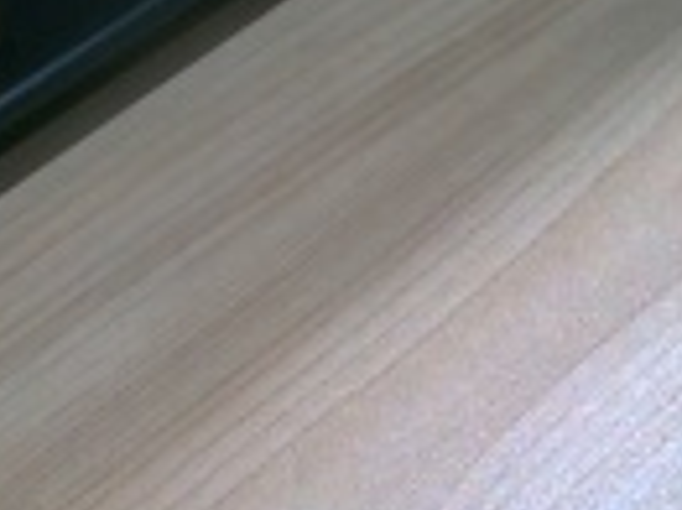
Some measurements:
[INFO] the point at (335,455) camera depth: 14cm
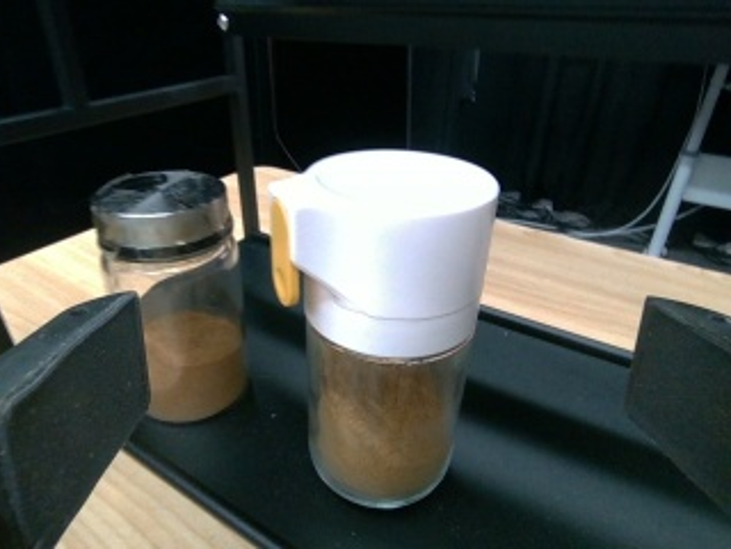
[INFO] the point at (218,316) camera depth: 21cm
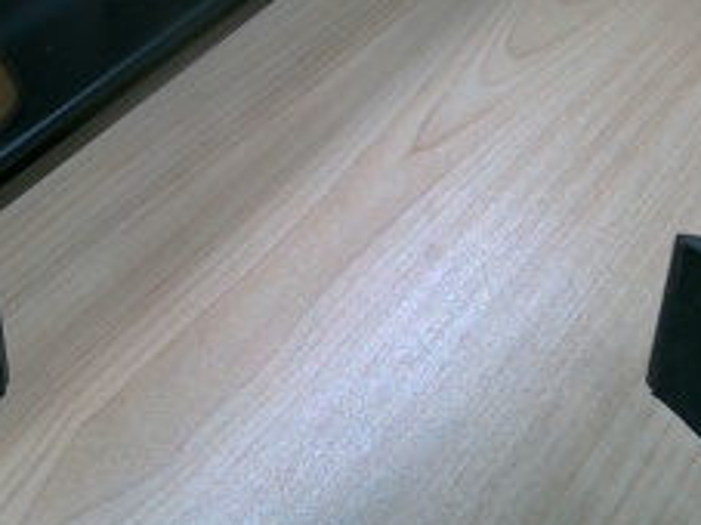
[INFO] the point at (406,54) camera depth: 20cm
